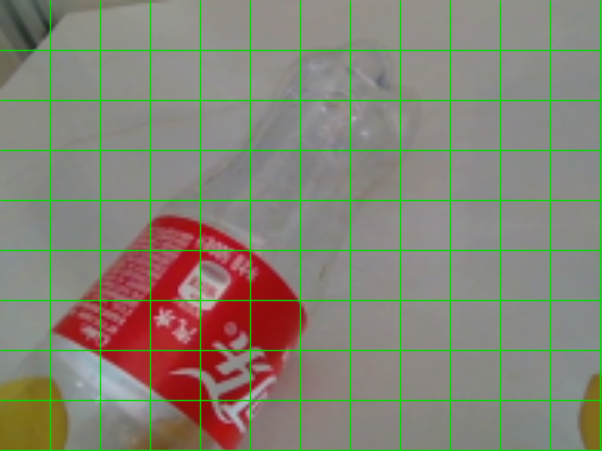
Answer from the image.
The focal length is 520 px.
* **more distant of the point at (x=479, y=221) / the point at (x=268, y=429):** the point at (x=479, y=221)
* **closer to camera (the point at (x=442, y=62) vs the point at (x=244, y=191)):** the point at (x=244, y=191)
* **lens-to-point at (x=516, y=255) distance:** 196 millimetres
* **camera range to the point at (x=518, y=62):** 281 millimetres
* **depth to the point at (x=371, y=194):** 232 millimetres
